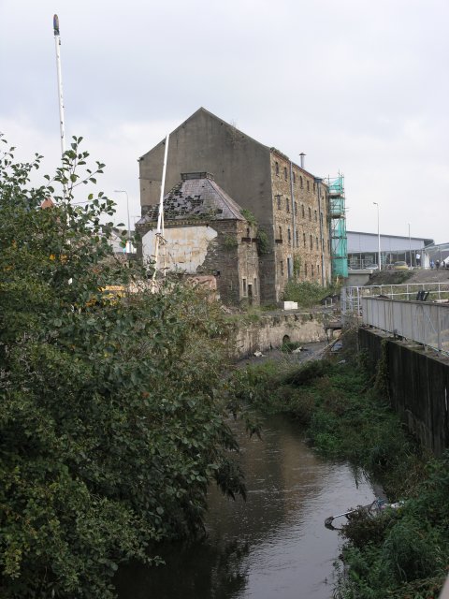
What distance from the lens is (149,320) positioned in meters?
9.23

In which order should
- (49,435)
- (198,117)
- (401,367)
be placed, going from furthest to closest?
(198,117) > (401,367) > (49,435)

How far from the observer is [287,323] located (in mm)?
44500

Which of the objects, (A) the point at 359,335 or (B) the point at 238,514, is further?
(A) the point at 359,335

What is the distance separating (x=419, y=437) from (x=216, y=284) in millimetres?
30112

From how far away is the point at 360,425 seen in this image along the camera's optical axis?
19391 mm

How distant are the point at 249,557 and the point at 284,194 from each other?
43.2 meters

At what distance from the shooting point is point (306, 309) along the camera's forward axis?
4862cm

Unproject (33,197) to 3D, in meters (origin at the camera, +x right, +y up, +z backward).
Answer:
(-2.28, 1.21, -9.34)

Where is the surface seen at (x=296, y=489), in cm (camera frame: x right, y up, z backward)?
(143, -374, -1547)

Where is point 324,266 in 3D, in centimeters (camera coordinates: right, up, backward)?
(848, 283, -6669)

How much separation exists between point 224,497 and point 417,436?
4.00 metres

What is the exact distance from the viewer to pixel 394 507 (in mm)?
11289

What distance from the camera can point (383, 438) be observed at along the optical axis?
16.6 m

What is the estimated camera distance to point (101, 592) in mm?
8023

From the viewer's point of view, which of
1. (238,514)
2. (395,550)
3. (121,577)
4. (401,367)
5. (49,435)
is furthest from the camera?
(401,367)

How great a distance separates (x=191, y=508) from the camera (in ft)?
36.8

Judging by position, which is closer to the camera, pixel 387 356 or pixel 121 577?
pixel 121 577

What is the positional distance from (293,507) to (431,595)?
6.79m

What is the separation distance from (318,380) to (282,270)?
2610 cm

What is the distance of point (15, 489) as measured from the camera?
7.59m

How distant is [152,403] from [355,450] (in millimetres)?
9534

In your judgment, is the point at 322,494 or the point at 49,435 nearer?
the point at 49,435
